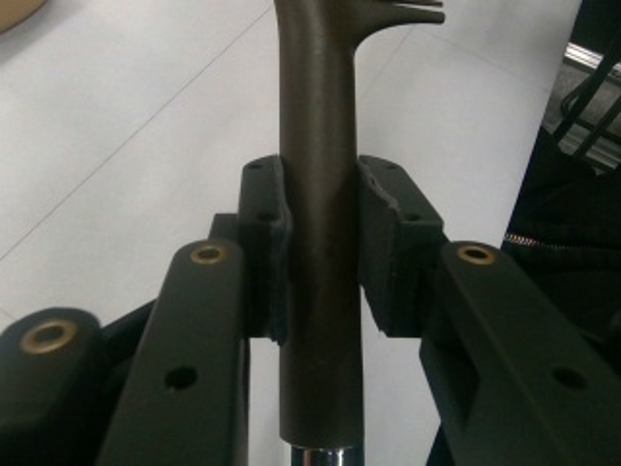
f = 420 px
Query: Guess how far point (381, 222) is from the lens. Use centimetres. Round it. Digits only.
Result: 9
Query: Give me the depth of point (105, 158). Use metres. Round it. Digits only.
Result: 0.22
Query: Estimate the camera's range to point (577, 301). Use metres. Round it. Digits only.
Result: 0.22
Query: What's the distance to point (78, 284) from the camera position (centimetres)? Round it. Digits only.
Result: 18
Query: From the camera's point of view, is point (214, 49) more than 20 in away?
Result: No
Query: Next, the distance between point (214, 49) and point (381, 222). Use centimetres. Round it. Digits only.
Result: 22
